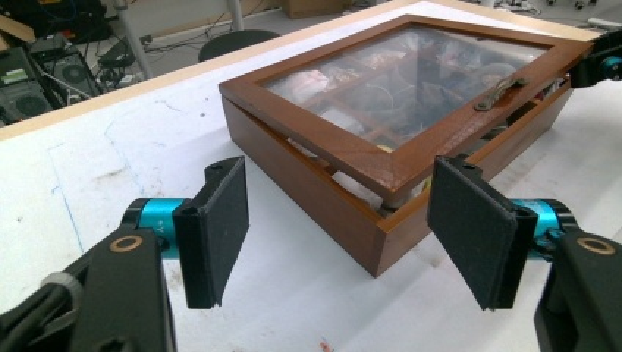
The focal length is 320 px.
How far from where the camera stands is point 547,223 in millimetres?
77

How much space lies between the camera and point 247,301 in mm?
199

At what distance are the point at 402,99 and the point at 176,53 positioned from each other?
88.28 inches

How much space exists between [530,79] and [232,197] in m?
0.261

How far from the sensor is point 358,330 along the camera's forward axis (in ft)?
0.606

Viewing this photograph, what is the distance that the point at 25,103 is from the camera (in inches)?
46.28

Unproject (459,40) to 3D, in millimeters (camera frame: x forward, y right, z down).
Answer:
(343, 161, -147)

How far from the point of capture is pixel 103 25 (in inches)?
89.55

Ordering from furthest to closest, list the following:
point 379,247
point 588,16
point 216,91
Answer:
point 588,16
point 216,91
point 379,247

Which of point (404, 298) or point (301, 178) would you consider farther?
point (301, 178)

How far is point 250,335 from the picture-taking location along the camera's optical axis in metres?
0.185

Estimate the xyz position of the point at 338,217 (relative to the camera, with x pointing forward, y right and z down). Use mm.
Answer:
(207, 17, 27)

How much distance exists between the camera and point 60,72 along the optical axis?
1.340 metres

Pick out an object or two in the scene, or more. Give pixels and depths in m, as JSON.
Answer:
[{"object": "lid", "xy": [410, 81], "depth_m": 0.289}]

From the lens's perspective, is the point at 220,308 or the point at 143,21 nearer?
the point at 220,308

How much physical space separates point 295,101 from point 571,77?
9.28 inches

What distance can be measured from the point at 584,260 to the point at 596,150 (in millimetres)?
315

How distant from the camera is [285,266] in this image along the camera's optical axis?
21.6cm
